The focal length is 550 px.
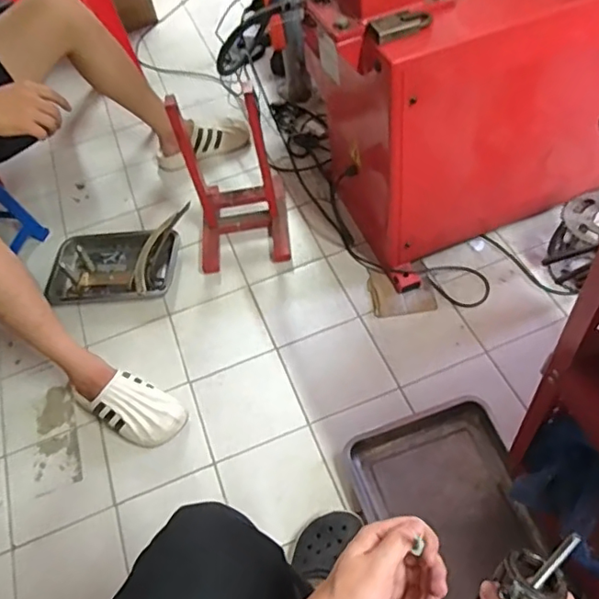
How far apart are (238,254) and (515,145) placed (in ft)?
2.228

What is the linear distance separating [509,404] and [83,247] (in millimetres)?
1050

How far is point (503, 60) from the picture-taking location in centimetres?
112.4

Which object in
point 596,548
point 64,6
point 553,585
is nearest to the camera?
point 553,585

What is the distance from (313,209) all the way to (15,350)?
2.541 feet

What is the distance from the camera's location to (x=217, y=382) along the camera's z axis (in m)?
1.149

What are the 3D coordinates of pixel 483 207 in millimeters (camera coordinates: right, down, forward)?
(433, -213, 1277)

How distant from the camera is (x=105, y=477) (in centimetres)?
103.7

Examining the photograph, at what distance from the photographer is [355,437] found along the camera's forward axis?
101.5cm

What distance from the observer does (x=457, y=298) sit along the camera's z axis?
1.190m

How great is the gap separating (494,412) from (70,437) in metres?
0.833

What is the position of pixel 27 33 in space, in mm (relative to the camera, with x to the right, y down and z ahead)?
(-534, -521, 1139)

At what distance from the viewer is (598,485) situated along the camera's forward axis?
2.494 feet

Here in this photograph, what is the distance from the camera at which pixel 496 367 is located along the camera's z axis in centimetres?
106.2

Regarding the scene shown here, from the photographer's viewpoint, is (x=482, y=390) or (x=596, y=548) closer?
(x=596, y=548)

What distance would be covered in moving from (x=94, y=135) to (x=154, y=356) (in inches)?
33.40

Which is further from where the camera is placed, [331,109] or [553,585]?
[331,109]

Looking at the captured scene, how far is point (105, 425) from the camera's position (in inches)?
43.42

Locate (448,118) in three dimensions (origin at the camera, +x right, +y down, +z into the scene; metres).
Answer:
(0.331, -0.393, 1.215)

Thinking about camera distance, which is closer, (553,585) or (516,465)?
(553,585)

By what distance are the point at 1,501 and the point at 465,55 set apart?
1261mm

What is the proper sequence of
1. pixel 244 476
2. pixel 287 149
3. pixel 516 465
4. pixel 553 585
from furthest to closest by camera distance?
pixel 287 149
pixel 244 476
pixel 516 465
pixel 553 585

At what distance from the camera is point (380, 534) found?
1.394 feet
